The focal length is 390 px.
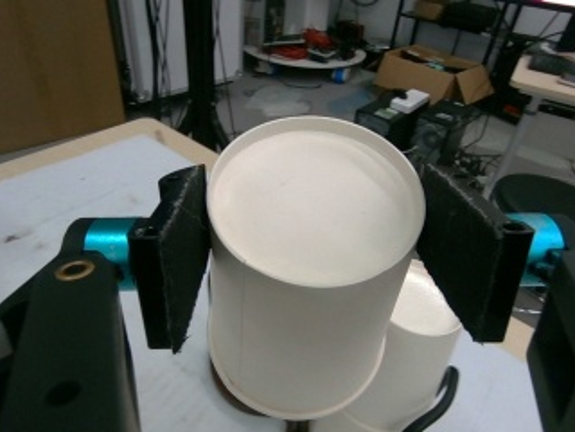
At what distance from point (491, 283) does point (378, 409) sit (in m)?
0.188

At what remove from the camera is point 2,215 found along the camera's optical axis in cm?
51.6

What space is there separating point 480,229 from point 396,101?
1.728 m

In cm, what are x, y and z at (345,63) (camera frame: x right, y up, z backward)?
(42.9, 111.6, -286.8)

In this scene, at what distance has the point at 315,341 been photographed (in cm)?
9.5

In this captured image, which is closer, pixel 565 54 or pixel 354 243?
pixel 354 243

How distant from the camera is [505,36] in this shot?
8.176 ft

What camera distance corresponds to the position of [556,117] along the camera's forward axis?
5.108 ft

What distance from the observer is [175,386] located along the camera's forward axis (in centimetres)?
35.6

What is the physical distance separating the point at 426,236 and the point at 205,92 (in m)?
1.515

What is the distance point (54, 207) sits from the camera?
536 mm

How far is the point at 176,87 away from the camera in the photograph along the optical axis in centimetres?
207.3

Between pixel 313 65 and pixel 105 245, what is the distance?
2943 mm

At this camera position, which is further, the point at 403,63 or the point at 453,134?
the point at 403,63

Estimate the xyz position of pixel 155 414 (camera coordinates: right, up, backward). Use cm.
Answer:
(-11.4, -17.2, -33.5)

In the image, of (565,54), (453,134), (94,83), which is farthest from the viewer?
(94,83)

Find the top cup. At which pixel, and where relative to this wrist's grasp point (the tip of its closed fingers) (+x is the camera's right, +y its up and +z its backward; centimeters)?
(309, 270), offset (-0.2, -0.6, 2.7)

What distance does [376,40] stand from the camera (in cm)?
332.7
